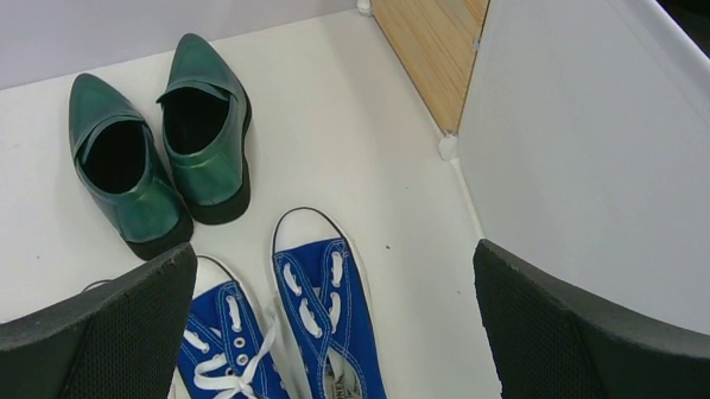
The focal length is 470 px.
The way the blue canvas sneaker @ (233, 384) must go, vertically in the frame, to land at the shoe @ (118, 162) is up.
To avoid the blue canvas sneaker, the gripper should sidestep right.
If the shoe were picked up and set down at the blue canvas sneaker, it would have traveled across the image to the right.
